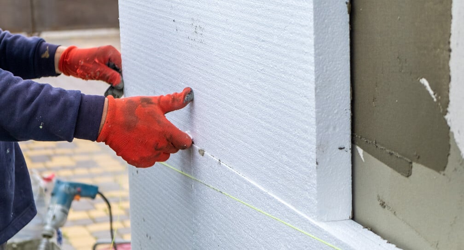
Looking at the picture, what's the actual width of the red work glove near (144, 127), in metres? No need to be exact. Digits only. -> 0.1
How far away does the red work glove near (144, 127) sit from the point where this was shot, in metres? No need to be exact. Digits only. -> 1.3
